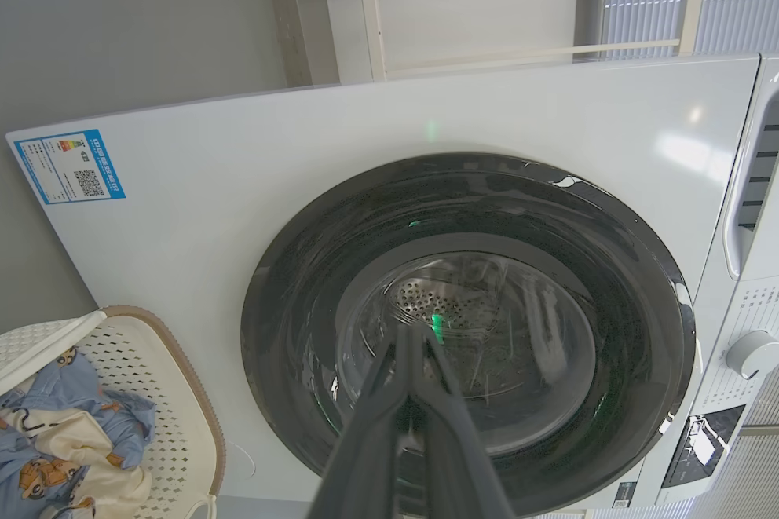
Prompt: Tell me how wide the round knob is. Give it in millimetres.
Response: 50 mm

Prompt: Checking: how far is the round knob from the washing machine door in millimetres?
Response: 295 mm

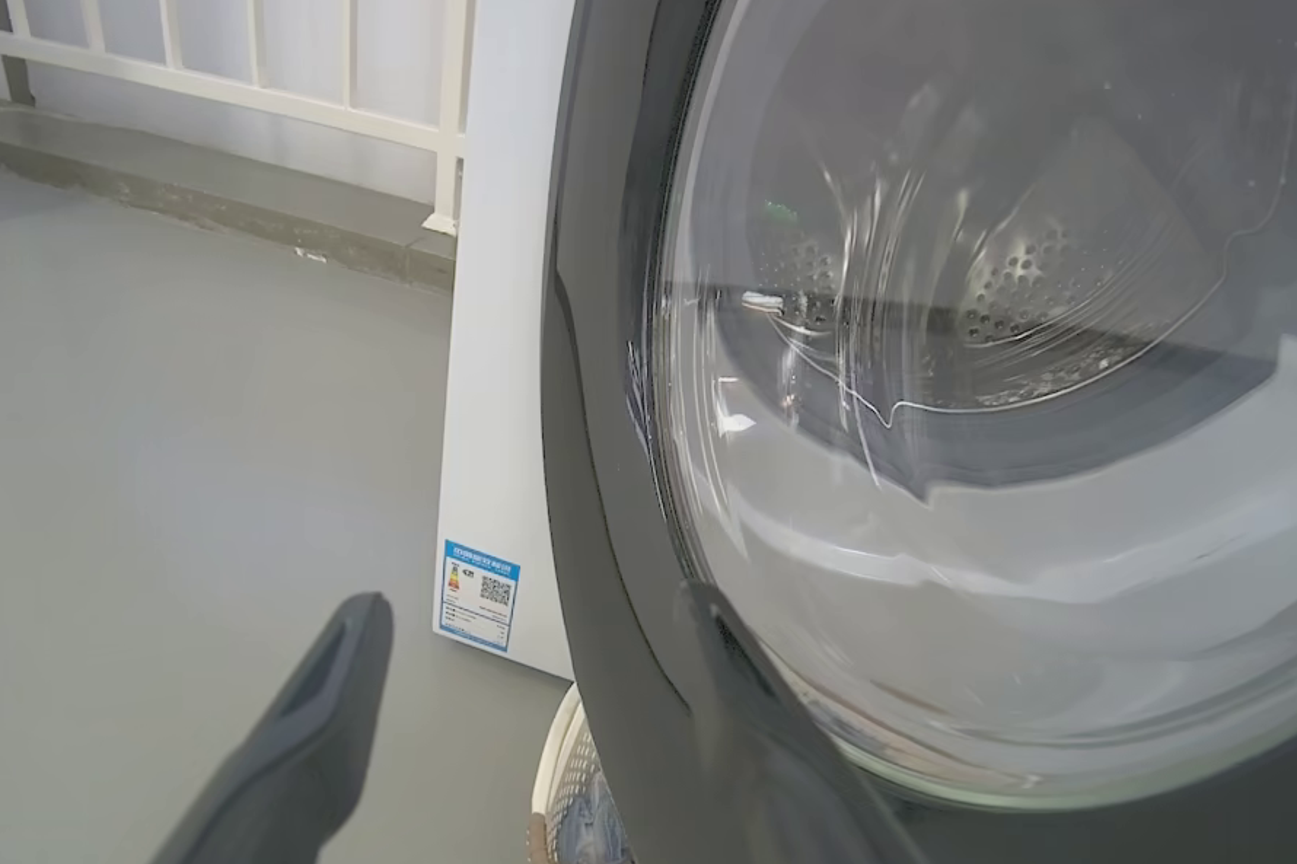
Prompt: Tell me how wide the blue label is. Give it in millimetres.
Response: 63 mm

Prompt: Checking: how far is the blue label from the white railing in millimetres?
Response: 1080 mm

